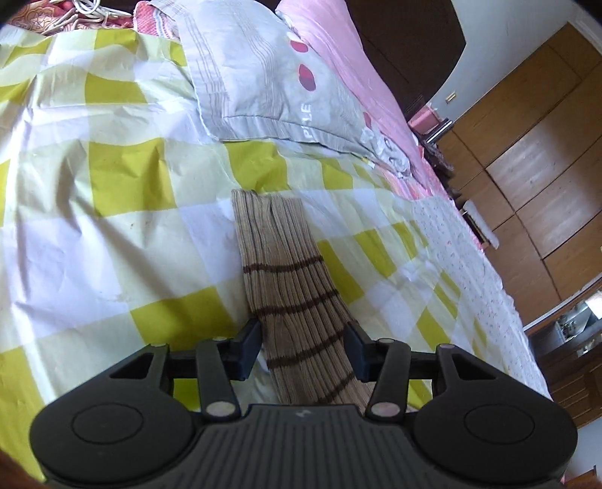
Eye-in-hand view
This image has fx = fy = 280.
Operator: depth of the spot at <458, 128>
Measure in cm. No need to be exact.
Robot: approx. 178 centimetres
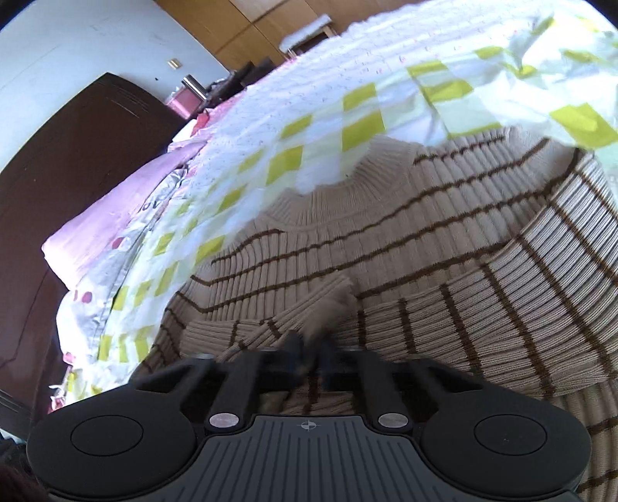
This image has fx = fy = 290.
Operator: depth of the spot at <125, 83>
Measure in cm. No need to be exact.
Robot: approx. 100 centimetres
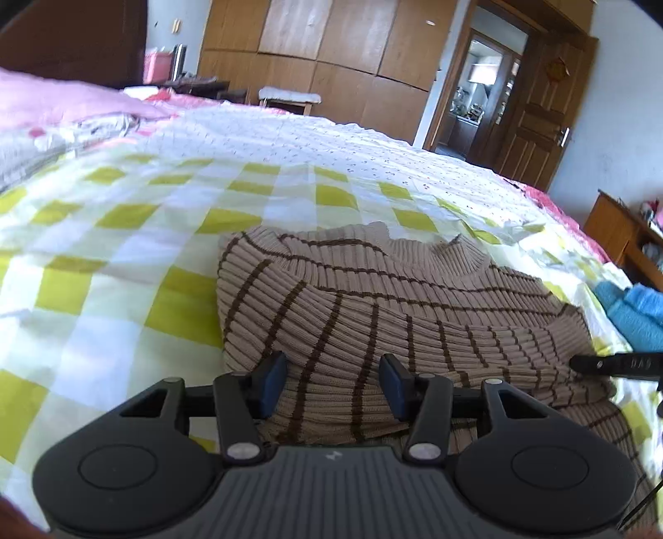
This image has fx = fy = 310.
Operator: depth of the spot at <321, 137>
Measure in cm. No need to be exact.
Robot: approx. 74 centimetres
